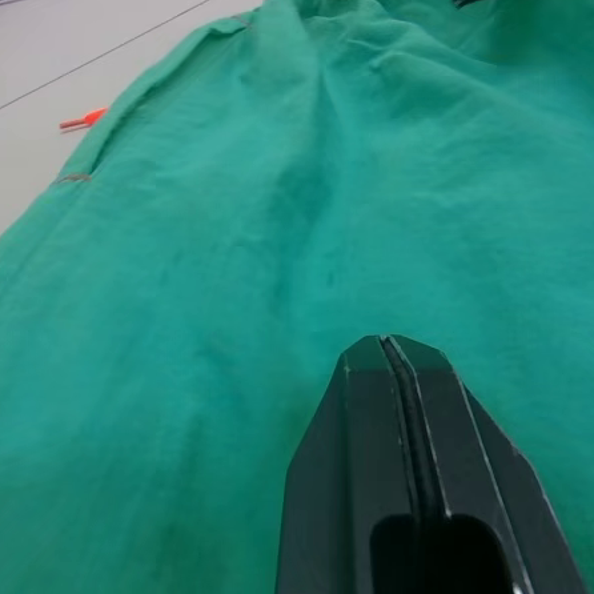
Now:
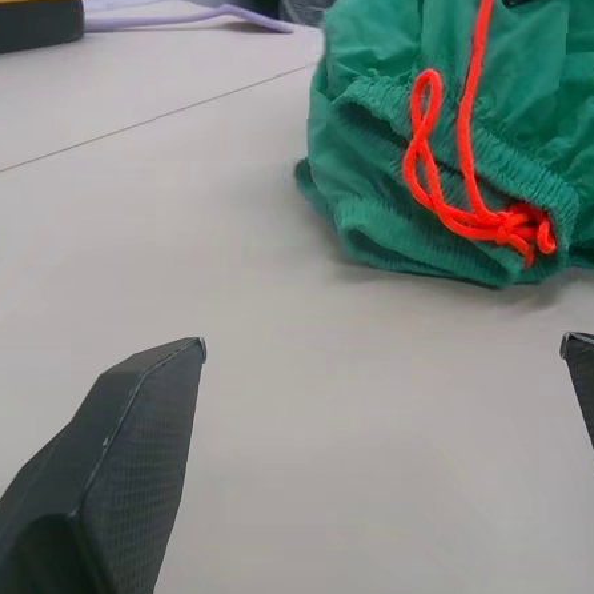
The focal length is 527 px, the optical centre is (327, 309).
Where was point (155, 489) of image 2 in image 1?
on the gripper
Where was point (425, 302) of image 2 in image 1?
hidden
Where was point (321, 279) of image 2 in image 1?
hidden
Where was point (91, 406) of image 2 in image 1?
on the gripper
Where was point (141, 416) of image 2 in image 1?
on the gripper
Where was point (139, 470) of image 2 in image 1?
on the gripper
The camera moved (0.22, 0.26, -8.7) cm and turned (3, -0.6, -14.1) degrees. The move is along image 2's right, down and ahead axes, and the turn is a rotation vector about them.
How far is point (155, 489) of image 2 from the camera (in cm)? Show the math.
Match in image 1: it moves with the camera, so can't triangulate
Depth ≈ 7.2 cm
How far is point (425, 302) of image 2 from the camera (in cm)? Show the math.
Match in image 1: hidden, so can't triangulate
Depth ≈ 23.9 cm
